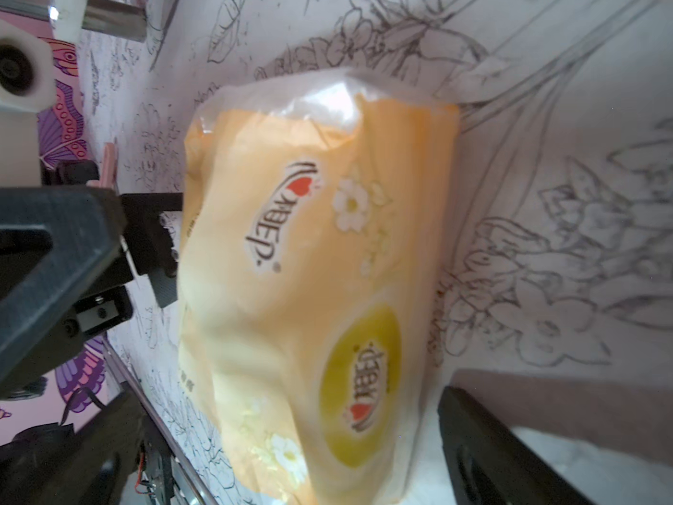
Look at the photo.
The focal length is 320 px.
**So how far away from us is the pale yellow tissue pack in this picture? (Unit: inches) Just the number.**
3.0

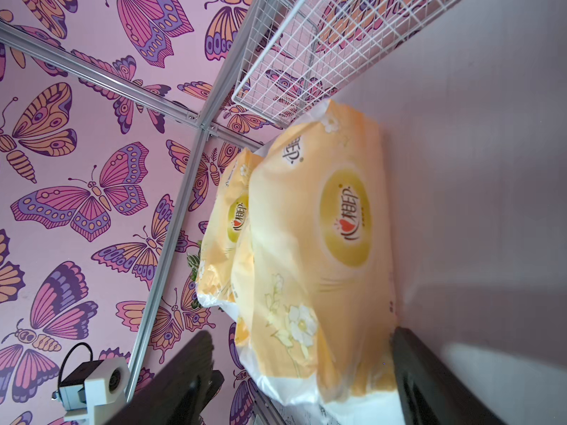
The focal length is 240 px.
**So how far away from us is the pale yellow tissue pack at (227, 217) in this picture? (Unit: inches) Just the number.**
8.0

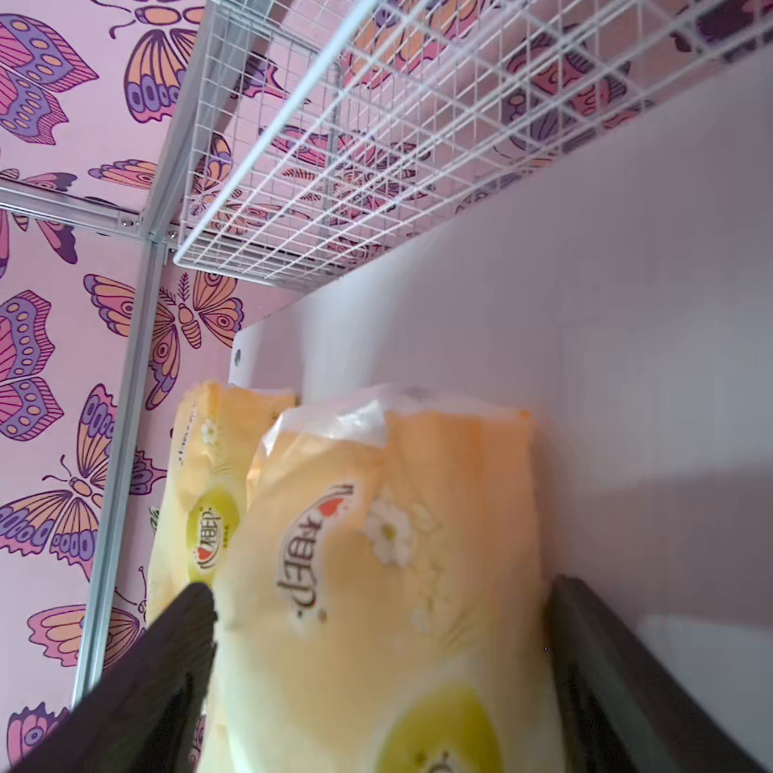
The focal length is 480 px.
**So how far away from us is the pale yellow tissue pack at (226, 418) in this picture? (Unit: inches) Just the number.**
8.4

